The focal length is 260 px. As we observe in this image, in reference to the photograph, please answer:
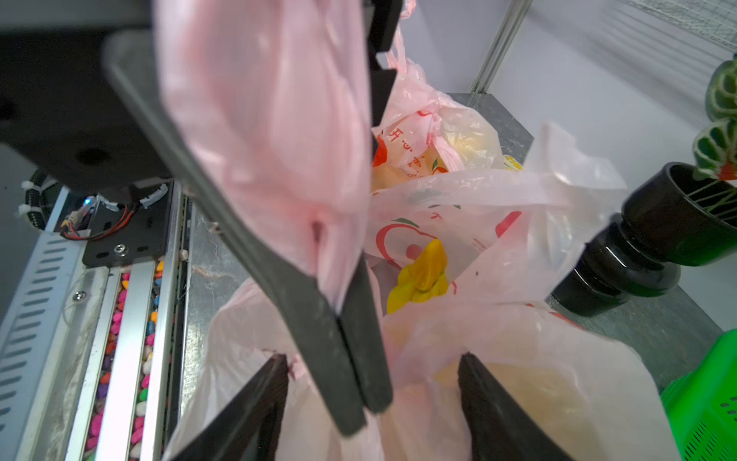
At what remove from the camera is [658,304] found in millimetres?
396

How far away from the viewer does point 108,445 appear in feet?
0.687

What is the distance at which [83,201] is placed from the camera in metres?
0.310

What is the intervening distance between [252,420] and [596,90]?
2.356 ft

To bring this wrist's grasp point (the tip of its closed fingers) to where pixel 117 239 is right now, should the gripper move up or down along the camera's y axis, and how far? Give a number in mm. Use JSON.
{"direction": "up", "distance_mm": 34}

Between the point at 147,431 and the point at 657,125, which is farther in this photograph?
the point at 657,125

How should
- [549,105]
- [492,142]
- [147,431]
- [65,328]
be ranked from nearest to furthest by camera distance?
1. [147,431]
2. [65,328]
3. [492,142]
4. [549,105]

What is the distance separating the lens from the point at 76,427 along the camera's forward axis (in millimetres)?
212

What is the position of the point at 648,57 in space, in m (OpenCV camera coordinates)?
(0.479, -0.267, 0.443)

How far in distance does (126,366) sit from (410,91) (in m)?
0.388

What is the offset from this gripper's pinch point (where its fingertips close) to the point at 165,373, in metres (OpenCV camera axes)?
(-0.194, 0.081, 0.148)

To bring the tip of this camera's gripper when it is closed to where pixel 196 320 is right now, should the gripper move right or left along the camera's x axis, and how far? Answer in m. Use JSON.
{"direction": "left", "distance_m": 0.182}

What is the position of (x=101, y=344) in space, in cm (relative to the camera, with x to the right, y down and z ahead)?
(-25.5, 10.7, 24.4)

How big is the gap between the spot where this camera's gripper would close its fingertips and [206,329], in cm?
24.6

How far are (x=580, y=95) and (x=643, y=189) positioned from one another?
37.7cm

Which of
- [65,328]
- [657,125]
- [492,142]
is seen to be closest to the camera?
[65,328]

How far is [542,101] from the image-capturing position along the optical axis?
60.9 cm

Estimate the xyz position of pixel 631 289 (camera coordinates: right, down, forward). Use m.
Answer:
(0.295, 0.069, 0.291)

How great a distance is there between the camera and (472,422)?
8.4 cm

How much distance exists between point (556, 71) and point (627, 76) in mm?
137

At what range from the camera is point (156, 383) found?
0.774 feet

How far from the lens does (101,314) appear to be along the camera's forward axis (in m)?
0.257

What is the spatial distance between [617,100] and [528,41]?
25.5 centimetres

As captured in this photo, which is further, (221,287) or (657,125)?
(657,125)

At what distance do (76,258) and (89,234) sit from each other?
2.6 centimetres

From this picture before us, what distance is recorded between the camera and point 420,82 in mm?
318

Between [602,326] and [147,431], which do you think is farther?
[602,326]
